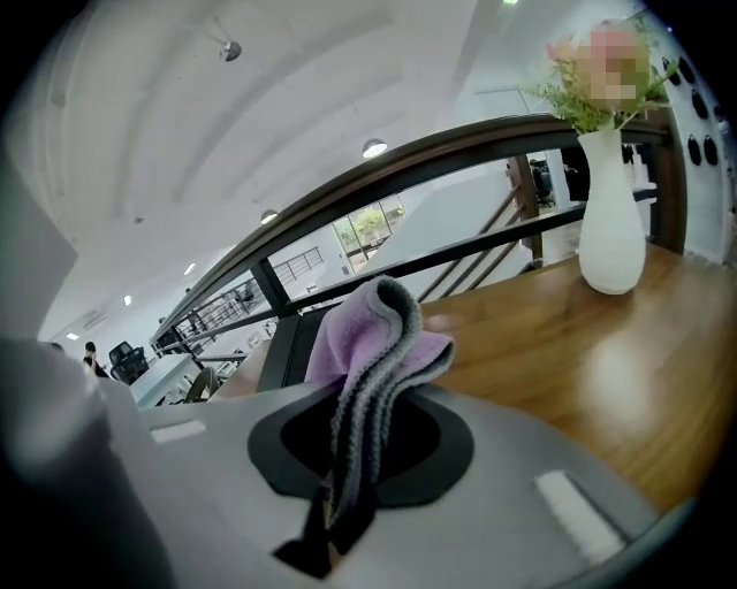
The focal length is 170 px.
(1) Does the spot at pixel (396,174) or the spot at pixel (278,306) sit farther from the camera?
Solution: spot at pixel (278,306)
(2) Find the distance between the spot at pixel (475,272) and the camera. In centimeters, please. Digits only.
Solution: 191.7
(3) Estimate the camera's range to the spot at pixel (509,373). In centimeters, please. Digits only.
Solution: 18.4
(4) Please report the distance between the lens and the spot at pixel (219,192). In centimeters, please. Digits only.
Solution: 377.4
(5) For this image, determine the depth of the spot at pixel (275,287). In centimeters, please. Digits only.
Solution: 54.0
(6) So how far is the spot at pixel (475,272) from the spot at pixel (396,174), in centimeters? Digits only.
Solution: 202.3
